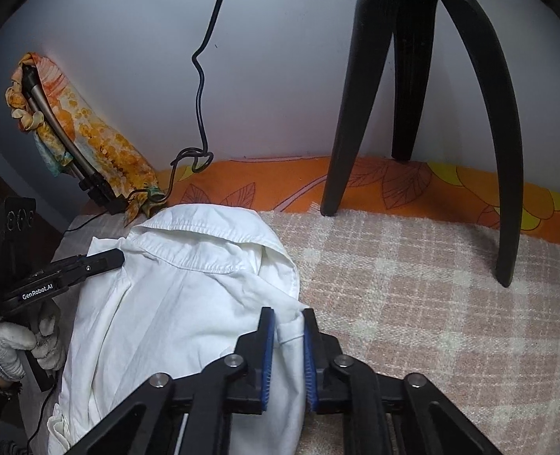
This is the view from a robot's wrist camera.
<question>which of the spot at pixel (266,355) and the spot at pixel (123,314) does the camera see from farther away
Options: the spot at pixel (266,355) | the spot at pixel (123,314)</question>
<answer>the spot at pixel (123,314)</answer>
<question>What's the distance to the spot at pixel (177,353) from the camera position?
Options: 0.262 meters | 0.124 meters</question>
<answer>0.124 meters</answer>
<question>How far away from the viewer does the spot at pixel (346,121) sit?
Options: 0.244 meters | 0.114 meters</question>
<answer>0.114 meters</answer>
